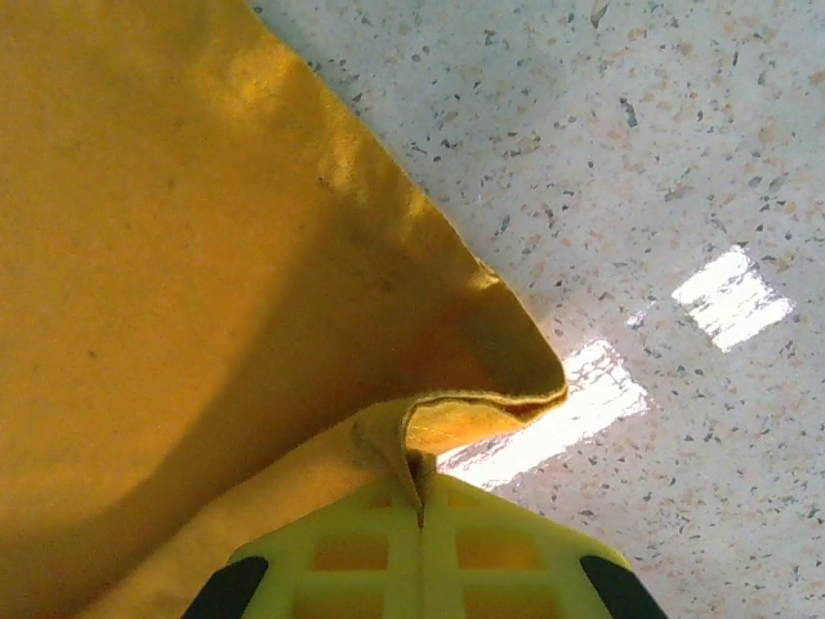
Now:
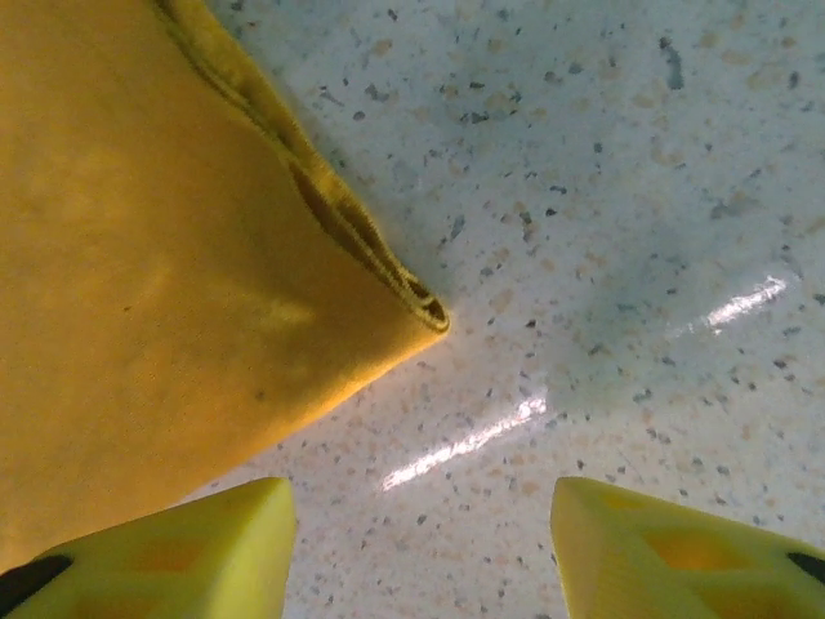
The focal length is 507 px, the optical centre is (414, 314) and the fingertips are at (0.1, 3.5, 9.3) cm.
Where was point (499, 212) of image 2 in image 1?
[532, 211]
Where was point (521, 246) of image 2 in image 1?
[547, 232]
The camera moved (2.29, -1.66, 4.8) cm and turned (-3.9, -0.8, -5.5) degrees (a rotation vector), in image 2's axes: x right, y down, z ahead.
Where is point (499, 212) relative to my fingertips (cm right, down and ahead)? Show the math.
Same point in image 1: (532, 211)
Lens distortion: small
Corrected for the turn = (532, 211) rotated by (3.9, 0.8, 5.5) degrees = (553, 187)
Disparity in x = 553 - 499 = 54 px
Pixels from centre = 553 - 414 = 139 px
Depth = (focal length * move right - pixels from centre * move ahead) / disparity = (507 * 2.29 - 139 * 4.8) / 54 = (1161.03 - 667.2) / 54 = 493.83 / 54 = 9.1 cm
Right of the camera = (x - centre x) * depth / focal length = (499 - 414) * 9.1 / 507 = 1.5 cm
Down from the camera = (y - centre y) * depth / focal length = (212 - 314) * 9.1 / 507 = -1.8 cm
From the fingertips = (right, down, depth) - fingertips = (1.5, -1.8, 9.1) - (0.1, 3.5, 9.3) = (1.4, -5.3, -0.2) cm
Between the fingers? no
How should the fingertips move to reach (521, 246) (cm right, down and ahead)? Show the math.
Same point in image 1: (547, 232)
Lens distortion: small
Corrected for the turn = (547, 232) rotated by (3.9, 0.8, 5.5) degrees = (565, 210)
Disparity in x = 565 - 521 = 44 px
Pixels from centre = 565 - 414 = 151 px
Depth = (focal length * move right - pixels from centre * move ahead) / disparity = (507 * 2.29 - 151 * 4.8) / 44 = (1161.03 - 724.8) / 44 = 436.23 / 44 = 9.9 cm
Right of the camera = (x - centre x) * depth / focal length = (521 - 414) * 9.9 / 507 = 2.1 cm
Down from the camera = (y - centre y) * depth / focal length = (246 - 314) * 9.9 / 507 = -1.3 cm
From the fingertips = (right, down, depth) - fingertips = (2.1, -1.3, 9.9) - (0.1, 3.5, 9.3) = (2.0, -4.8, 0.6) cm
Between the fingers? no
